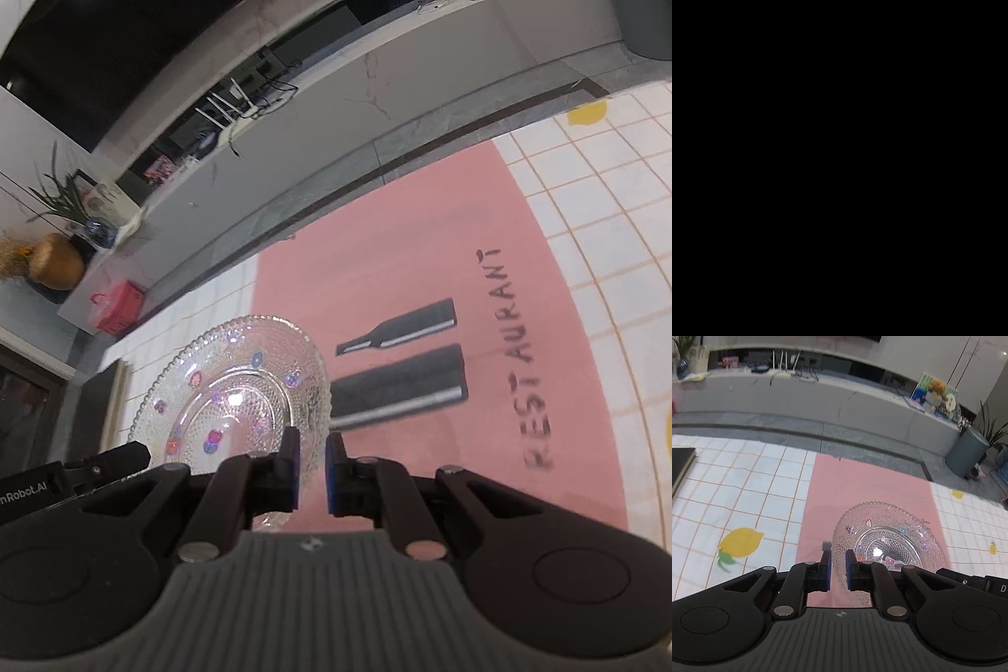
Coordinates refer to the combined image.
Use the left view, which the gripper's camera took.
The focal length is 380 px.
Not the pixel distance, the real one: how far is the point at 613,184 from the pink mat at 423,248 (inches)? Just the number.
=> 6.8
From the camera, how far is the pink mat at 423,248 (inches)? Just the number.
=> 12.1
Please determine how far apart the point at 39,268 and the point at 522,536 are. [inches] Just the number.
=> 91.1
Camera-to-point at 522,536 range (inches)? Just the number.
=> 2.2
Which sits closer to the camera, the point at 121,595 or the point at 418,134, in this frame?
=> point at 121,595
Tell me the distance between the point at 121,595 and the point at 418,134. [inches] Just the number.
=> 53.4
Which is at a greater distance from the camera, the point at 613,184 or the point at 39,268?
=> point at 39,268
